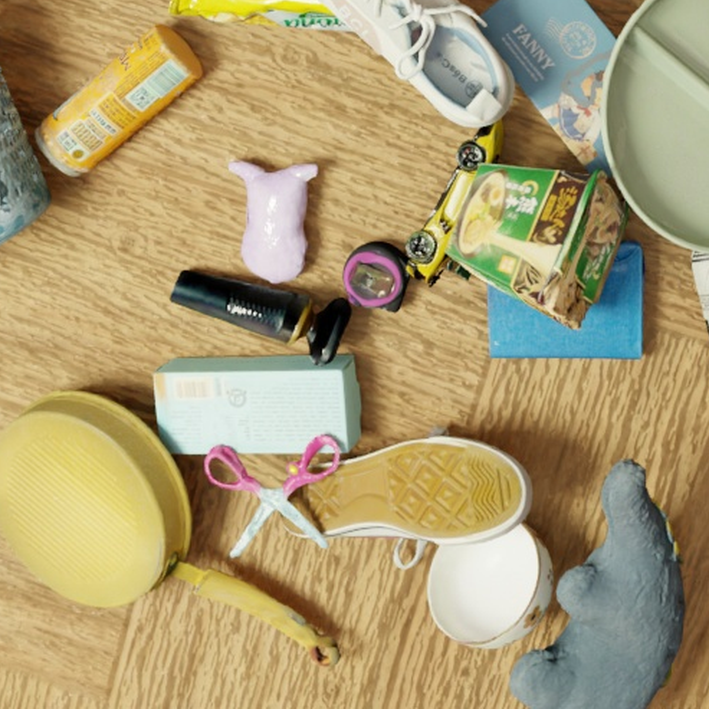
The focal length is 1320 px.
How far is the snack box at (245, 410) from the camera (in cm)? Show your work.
Edge pixels: (154, 408), (361, 403)
Real span parallel to the image plane ≈ 18.1 cm
Span in the image = sqrt((361 - 154)^2 + (408 - 403)^2) = 207 px
Depth = focal length * real span / span in the image = 1320 * 18.1 / 207 = 115.4 cm
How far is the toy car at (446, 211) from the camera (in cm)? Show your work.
Edge pixels: (477, 131), (435, 283)
Real span parallel to the image plane ≈ 13.0 cm
Span in the image = sqrt((477 - 435)^2 + (283 - 131)^2) = 158 px
Depth = focal length * real span / span in the image = 1320 * 13.0 / 158 = 108.6 cm
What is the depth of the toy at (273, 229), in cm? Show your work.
Edge pixels: (273, 171), (273, 283)
Real span parallel to the image plane ≈ 9.7 cm
Span in the image = 283 - 171 = 112 px
Depth = focal length * real span / span in the image = 1320 * 9.7 / 112 = 114.3 cm
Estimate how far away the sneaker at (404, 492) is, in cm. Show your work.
Edge pixels: (324, 535), (525, 470)
Real span parallel to the image plane ≈ 18.0 cm
Span in the image = sqrt((525 - 324)^2 + (535 - 470)^2) = 211 px
Depth = focal length * real span / span in the image = 1320 * 18.0 / 211 = 112.6 cm
